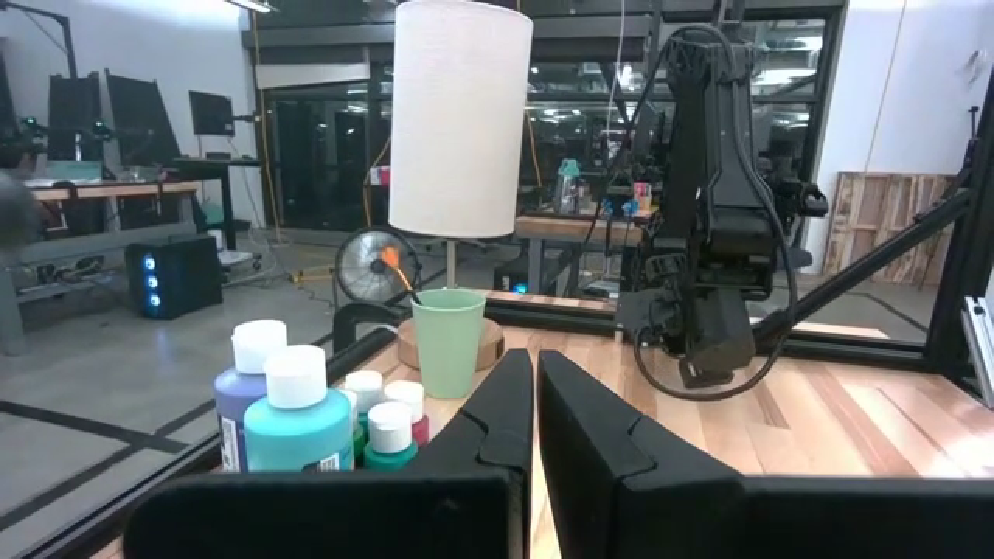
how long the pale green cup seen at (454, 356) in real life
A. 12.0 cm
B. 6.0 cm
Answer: A
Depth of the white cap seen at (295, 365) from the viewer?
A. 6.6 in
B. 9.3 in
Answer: B
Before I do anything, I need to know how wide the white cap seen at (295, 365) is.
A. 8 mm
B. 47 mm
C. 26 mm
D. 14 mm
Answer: C
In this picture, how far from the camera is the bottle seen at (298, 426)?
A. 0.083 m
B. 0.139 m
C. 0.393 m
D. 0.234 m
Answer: D
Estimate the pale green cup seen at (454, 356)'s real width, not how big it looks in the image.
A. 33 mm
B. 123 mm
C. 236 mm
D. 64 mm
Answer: D
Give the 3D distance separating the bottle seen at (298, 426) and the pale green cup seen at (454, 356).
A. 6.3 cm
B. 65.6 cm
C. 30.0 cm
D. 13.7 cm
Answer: C
